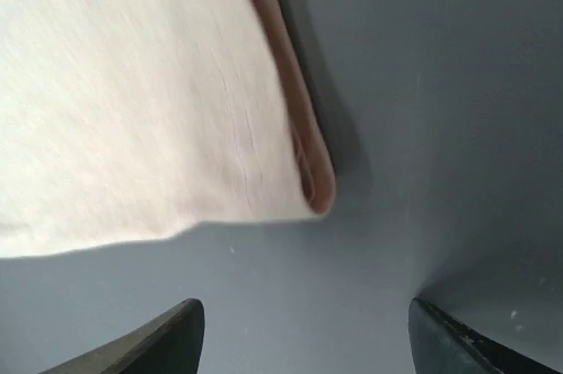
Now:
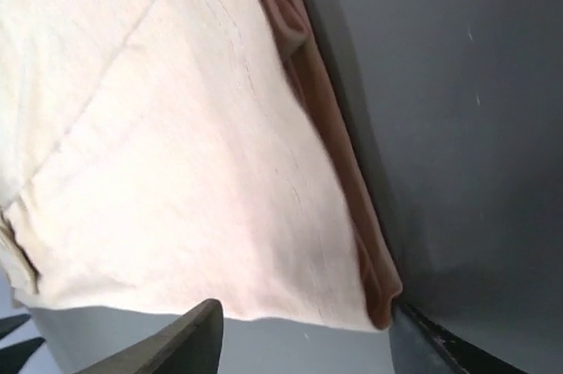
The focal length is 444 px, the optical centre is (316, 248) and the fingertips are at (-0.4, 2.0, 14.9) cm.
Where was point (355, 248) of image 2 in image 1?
[288, 125]
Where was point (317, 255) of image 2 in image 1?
[245, 138]
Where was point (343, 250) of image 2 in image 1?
[274, 128]
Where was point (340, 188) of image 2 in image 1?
[270, 55]
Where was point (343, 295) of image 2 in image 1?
[275, 179]
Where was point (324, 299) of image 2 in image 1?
[254, 187]
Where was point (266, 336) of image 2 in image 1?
[187, 255]
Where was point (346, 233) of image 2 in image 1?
[278, 108]
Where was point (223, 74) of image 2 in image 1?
out of view
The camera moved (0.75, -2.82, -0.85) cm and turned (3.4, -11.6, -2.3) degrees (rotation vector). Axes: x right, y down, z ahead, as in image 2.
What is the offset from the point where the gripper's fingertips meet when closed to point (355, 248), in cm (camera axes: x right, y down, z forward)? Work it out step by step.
In image 1: (288, 125)
Lens distortion: small
With the camera's turn undone = (288, 125) rotated by (-3.4, 11.6, 2.3) degrees = (383, 153)
Shift in y = 153 - 248 = -95 px
Pixels from centre = 153 - 248 = -95 px
Depth = (focal length × move down - pixels from centre × move ahead) / shift = (444 × (-2.82) - (-95) × (-0.85)) / (-95) = (-1252.08 - 80.75) / (-95) = -1332.83 / (-95) = 14.0 cm
Right of the camera = (x - centre x) × depth / focal length = (355 - 316) × 14.0 / 444 = 1.2 cm
Down from the camera = (y - centre y) × depth / focal length = (248 - 248) × 14.0 / 444 = 0.0 cm
Offset = (right, down, depth) - fingertips = (1.2, 0.0, 14.0) - (-0.4, 2.0, 14.9) = (1.6, -2.0, -0.9) cm
Between the fingers? no
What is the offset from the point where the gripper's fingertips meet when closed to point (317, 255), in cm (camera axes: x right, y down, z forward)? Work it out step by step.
In image 1: (245, 138)
Lens distortion: small
With the camera's turn undone = (245, 138) rotated by (-3.4, 11.6, 2.3) degrees = (340, 166)
Shift in y = 166 - 255 = -89 px
Pixels from centre = 166 - 248 = -82 px
Depth = (focal length × move down - pixels from centre × move ahead) / shift = (444 × (-2.82) - (-82) × (-0.85)) / (-89) = (-1252.08 - 69.7) / (-89) = -1321.78 / (-89) = 14.9 cm
Right of the camera = (x - centre x) × depth / focal length = (317 - 316) × 14.9 / 444 = 0.0 cm
Down from the camera = (y - centre y) × depth / focal length = (255 - 248) × 14.9 / 444 = 0.2 cm
Offset = (right, down, depth) - fingertips = (0.0, 0.2, 14.9) - (-0.4, 2.0, 14.9) = (0.4, -1.8, 0.0) cm
Between the fingers? maybe
